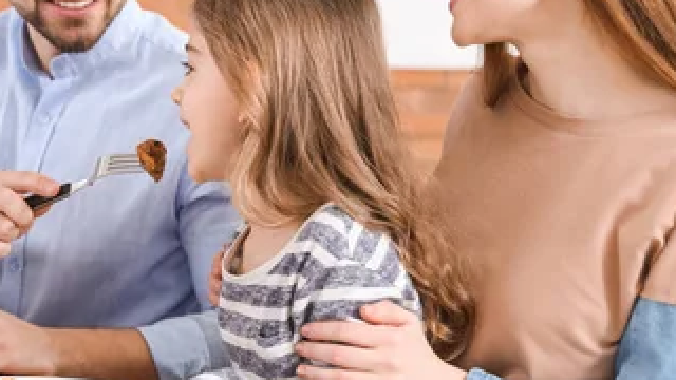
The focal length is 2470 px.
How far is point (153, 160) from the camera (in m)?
2.338
